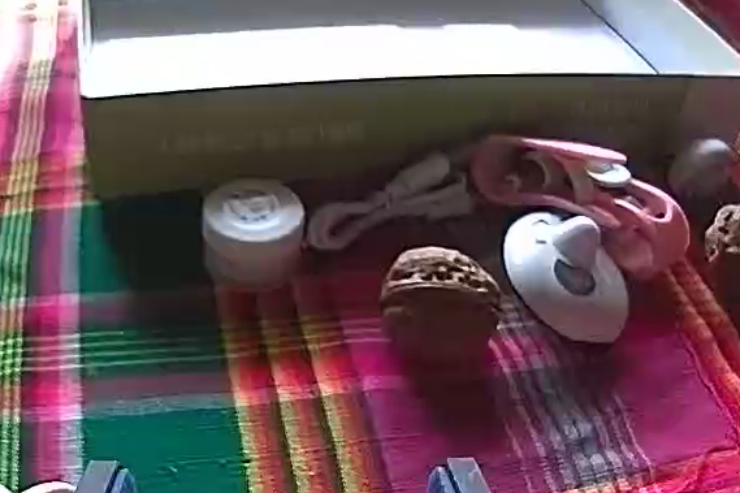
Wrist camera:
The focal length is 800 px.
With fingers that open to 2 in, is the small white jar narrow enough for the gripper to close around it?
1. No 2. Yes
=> 2
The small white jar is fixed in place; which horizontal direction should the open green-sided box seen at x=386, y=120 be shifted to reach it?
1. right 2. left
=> 2
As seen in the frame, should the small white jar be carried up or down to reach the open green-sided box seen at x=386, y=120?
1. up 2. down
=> 1
